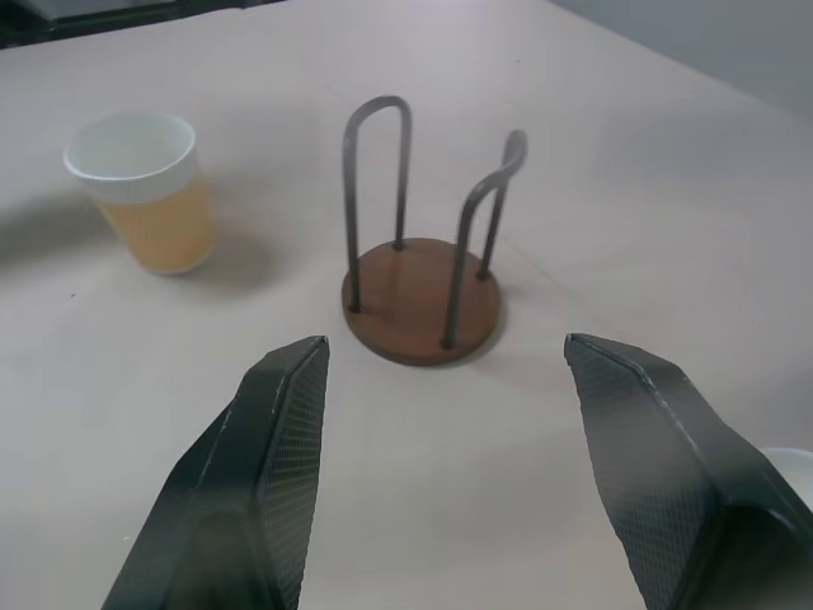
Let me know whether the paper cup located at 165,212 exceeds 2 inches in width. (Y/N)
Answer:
Y.
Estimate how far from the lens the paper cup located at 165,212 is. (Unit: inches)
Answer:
About 12.0 inches.
